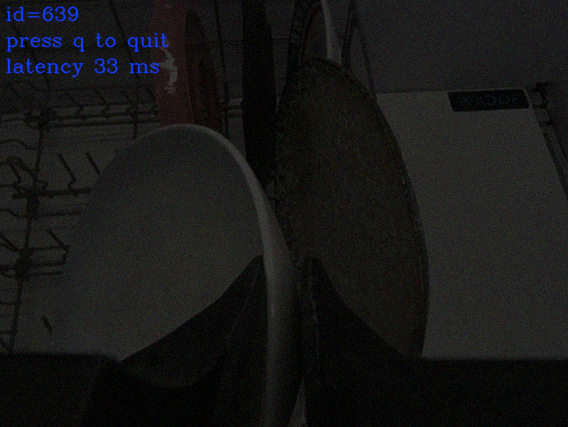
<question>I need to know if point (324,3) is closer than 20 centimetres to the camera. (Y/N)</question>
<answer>N</answer>
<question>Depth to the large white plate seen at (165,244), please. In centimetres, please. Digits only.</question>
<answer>24.0</answer>
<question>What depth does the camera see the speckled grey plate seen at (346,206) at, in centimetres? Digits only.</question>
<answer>39.6</answer>
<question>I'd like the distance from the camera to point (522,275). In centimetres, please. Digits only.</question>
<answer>57.1</answer>
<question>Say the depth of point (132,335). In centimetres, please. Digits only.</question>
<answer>25.6</answer>
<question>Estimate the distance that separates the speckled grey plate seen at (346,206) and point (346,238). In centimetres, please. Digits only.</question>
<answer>2.8</answer>
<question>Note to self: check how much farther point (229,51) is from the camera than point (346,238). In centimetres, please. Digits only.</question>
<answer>20.7</answer>
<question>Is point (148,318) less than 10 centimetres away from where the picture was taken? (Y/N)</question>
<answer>N</answer>
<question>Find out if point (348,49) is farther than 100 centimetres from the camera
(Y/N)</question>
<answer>N</answer>
